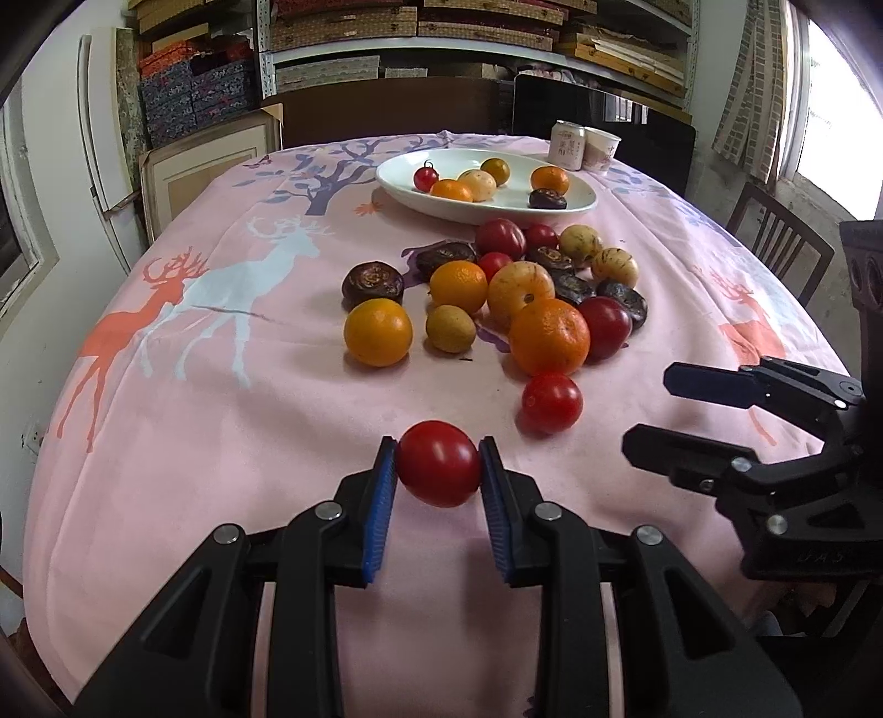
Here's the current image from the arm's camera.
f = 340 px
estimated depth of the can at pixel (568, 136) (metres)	0.466
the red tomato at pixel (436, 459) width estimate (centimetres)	3.1
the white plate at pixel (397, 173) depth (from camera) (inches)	14.3
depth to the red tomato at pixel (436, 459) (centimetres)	10.6
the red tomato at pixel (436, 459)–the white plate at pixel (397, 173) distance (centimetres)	37.1
